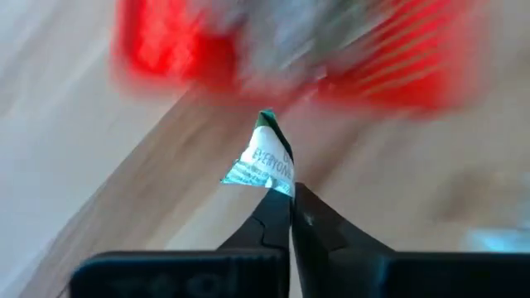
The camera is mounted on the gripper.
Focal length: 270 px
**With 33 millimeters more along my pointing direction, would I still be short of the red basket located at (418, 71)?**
yes

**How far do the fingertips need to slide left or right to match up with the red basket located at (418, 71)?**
75 millimeters to the right

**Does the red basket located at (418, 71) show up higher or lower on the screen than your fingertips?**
higher

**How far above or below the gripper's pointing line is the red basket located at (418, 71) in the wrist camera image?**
47 millimeters up

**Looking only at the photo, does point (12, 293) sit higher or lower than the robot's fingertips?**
lower

